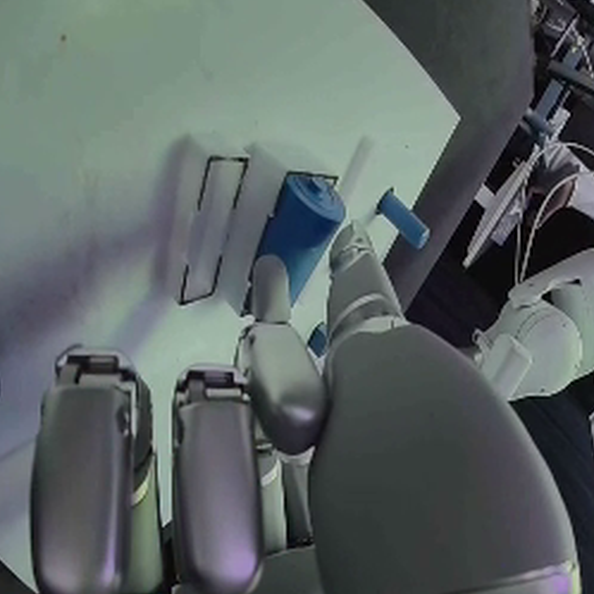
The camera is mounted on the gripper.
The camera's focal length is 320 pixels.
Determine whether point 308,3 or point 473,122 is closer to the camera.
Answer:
point 308,3
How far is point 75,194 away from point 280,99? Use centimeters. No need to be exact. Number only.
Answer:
8
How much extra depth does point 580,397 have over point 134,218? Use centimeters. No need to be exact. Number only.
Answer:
187
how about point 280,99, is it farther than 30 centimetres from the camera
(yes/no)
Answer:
no
